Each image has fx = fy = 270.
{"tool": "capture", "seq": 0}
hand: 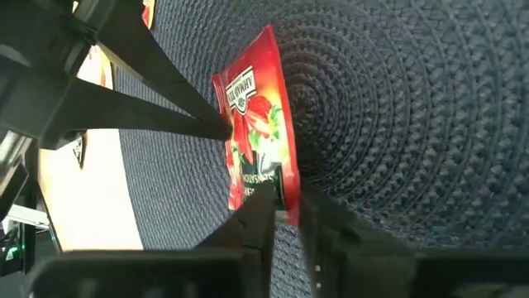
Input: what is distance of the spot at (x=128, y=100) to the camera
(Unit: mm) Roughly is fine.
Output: The distance from the camera to the spot at (x=128, y=100) comes out to 127 mm.
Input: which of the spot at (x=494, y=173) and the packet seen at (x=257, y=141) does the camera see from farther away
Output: Between the packet seen at (x=257, y=141) and the spot at (x=494, y=173), the one that lies farther from the camera is the packet seen at (x=257, y=141).
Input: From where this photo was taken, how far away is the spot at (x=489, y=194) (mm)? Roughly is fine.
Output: The picture puts the spot at (x=489, y=194) at a depth of 77 mm.
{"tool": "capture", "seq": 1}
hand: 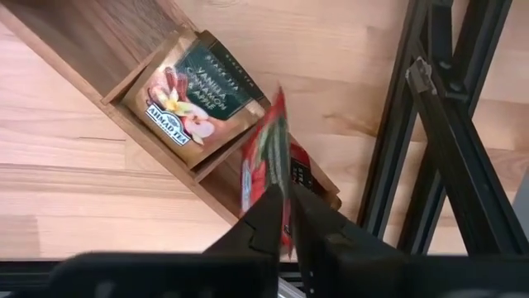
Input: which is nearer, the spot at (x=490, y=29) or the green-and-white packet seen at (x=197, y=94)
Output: The spot at (x=490, y=29) and the green-and-white packet seen at (x=197, y=94) differ in depth, and the closer of them is the green-and-white packet seen at (x=197, y=94).
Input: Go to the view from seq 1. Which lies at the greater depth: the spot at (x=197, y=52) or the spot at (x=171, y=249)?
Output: Out of the spot at (x=197, y=52) and the spot at (x=171, y=249), the one further from the camera is the spot at (x=171, y=249).
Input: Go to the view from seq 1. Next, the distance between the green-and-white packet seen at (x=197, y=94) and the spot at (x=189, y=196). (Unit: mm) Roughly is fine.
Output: A string stretched from the green-and-white packet seen at (x=197, y=94) to the spot at (x=189, y=196) would measure 120 mm.
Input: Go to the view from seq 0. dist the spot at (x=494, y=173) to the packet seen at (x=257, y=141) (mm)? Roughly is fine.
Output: The 3D distance between the spot at (x=494, y=173) and the packet seen at (x=257, y=141) comes to 84 mm.
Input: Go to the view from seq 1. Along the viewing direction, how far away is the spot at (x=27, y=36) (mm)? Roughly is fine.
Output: The distance between the lens and the spot at (x=27, y=36) is 150 mm.
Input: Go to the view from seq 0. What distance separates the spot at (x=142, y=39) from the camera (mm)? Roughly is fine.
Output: The estimated depth of the spot at (x=142, y=39) from the camera is 126 mm.
